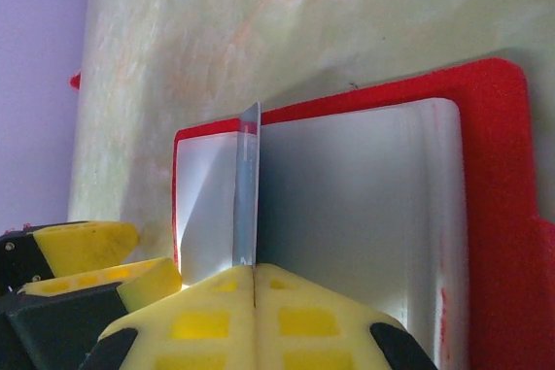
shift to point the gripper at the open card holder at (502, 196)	right: 4.5 cm, then up: 3.4 cm
